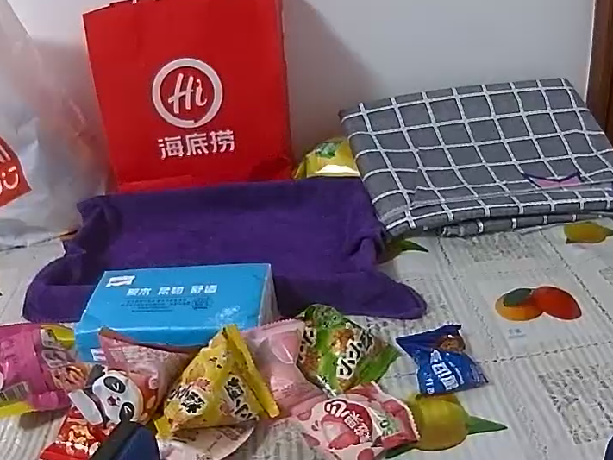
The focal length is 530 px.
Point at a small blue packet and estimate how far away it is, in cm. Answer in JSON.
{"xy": [440, 356], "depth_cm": 39.4}
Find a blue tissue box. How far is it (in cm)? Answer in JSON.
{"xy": [181, 305], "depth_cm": 38.6}
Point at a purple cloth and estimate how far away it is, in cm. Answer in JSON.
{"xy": [315, 231], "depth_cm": 58.0}
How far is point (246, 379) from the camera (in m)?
0.355
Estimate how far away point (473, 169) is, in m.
0.630
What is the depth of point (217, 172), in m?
0.614
